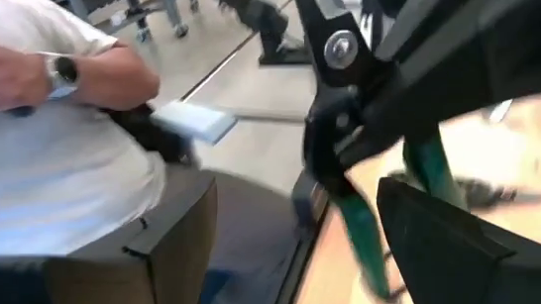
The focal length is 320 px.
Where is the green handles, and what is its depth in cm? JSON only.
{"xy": [362, 233], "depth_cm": 11.3}
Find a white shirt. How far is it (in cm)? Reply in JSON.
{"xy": [45, 179], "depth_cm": 53.6}
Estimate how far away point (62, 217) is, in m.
0.548
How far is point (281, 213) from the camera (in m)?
0.691
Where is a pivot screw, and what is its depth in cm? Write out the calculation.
Position in the image: (341, 48)
Edge pixels: (341, 30), (341, 69)
Size in pixels = 69 − 30 = 39 px
True size ≈ 1.0 cm
Distance from the camera = focal length × true size ÷ size in pixels = 320 × 1.0 ÷ 39 = 8.2 cm
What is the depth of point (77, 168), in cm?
57.4
